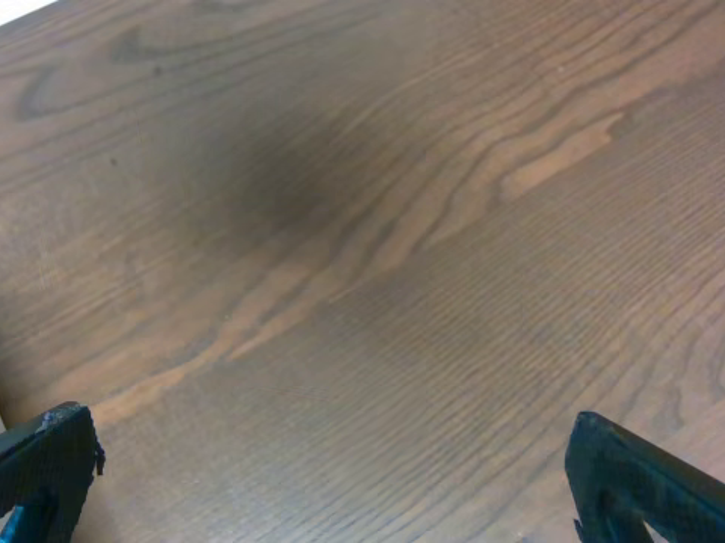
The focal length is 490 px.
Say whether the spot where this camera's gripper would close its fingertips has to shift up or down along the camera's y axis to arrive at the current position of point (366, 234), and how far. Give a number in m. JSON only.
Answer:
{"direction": "up", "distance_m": 0.061}

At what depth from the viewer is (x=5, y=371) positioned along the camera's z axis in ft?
1.004

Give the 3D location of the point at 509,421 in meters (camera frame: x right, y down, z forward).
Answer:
(0.092, 0.095, 0.317)

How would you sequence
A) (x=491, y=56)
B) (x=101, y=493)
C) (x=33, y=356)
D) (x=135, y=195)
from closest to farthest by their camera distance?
1. (x=101, y=493)
2. (x=33, y=356)
3. (x=135, y=195)
4. (x=491, y=56)

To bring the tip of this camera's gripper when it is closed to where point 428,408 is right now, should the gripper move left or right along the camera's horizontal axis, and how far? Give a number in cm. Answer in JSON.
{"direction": "right", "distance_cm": 4.9}

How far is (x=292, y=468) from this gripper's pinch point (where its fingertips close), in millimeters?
227

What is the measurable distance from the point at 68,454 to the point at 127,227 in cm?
29.0

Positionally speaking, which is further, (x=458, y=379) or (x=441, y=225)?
(x=441, y=225)

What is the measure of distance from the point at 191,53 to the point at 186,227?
153mm

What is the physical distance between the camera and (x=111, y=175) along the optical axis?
13.85 inches

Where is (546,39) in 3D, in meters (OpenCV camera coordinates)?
(0.149, -0.190, 0.410)

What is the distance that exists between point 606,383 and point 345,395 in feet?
0.554

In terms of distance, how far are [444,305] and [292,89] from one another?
8.08 inches

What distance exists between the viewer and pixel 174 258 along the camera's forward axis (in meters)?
0.336

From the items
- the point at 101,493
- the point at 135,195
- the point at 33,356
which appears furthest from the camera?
the point at 135,195

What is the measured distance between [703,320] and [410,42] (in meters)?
0.296

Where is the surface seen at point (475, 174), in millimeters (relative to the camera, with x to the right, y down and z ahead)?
(82, -72, 369)

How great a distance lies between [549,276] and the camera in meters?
0.347

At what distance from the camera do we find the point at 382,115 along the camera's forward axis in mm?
380

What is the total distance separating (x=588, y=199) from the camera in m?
0.367

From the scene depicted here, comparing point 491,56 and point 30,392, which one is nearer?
point 30,392

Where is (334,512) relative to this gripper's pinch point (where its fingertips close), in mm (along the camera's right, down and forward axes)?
(-10, 111, 200)

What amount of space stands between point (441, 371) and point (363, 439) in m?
0.067

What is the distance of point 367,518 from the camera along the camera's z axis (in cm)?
29.5

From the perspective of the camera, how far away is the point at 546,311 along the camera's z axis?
340mm

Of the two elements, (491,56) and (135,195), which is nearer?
(135,195)

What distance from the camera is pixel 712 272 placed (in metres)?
0.356
